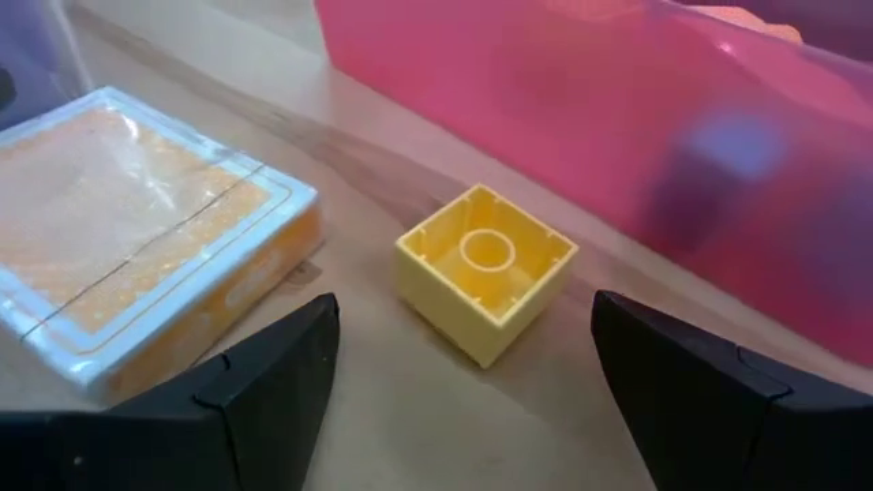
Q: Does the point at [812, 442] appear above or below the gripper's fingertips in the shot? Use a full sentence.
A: The point at [812, 442] appears below the gripper's fingertips in the shot.
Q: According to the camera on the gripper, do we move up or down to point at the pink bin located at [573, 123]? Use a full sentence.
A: Pointing the TCP at the pink bin located at [573, 123] means moving it in the image up.
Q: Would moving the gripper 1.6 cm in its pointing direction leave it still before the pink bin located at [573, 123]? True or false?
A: true
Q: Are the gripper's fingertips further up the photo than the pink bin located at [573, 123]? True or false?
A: False.
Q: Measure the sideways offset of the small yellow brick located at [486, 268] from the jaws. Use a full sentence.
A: For the fingers to line up with the small yellow brick located at [486, 268], the hand should shift 0.3 cm to the right.
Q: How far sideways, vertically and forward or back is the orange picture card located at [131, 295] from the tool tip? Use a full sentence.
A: Measured from the fingertips in the gripper frame, the orange picture card located at [131, 295] lies 8.0 cm to the left, 0.9 cm up and 0.6 cm back.
